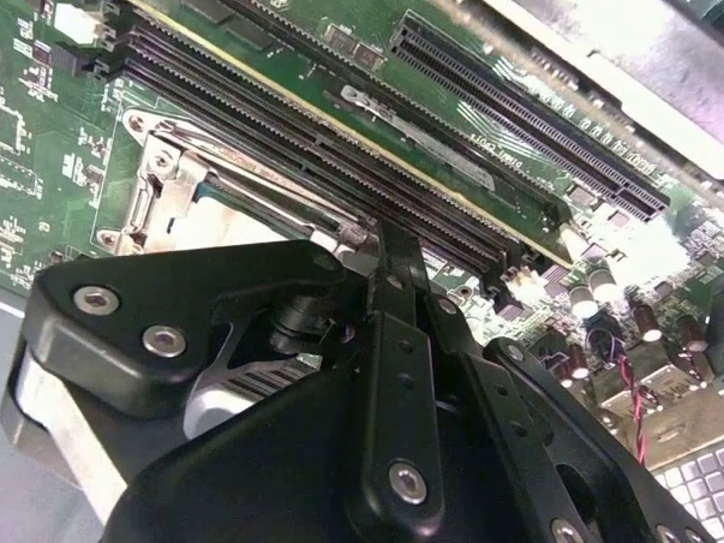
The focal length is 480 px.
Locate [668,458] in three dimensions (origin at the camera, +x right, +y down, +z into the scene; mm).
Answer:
(108, 66, 166)

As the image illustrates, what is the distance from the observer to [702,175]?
6.9 centimetres

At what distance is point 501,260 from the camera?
15.8 centimetres

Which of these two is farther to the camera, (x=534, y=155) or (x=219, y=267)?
(x=534, y=155)

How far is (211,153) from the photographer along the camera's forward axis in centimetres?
15.4

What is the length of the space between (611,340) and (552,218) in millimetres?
55

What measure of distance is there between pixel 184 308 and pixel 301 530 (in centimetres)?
4.0

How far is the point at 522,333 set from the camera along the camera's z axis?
18.7cm

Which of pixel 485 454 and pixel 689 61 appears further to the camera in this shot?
pixel 485 454

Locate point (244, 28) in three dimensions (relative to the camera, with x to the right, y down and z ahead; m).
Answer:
(-0.029, -0.060, 0.115)

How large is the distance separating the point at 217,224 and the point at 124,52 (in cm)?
5.9

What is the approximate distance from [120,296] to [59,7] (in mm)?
91

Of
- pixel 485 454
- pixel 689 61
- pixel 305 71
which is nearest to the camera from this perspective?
pixel 689 61

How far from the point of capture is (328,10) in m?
0.126

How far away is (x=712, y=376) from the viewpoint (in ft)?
0.542

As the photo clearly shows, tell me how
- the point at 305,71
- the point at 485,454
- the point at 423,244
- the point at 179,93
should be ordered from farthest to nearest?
the point at 423,244 > the point at 179,93 > the point at 305,71 > the point at 485,454

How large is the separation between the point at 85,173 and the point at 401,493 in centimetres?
16.5

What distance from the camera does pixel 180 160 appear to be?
0.154 metres

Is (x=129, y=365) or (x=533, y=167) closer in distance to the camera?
(x=129, y=365)

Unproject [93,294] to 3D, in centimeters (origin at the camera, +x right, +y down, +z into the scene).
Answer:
(-4.1, 0.4, 7.2)

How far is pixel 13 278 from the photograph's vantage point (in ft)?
0.696

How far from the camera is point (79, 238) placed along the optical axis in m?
0.191

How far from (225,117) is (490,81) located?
78 millimetres
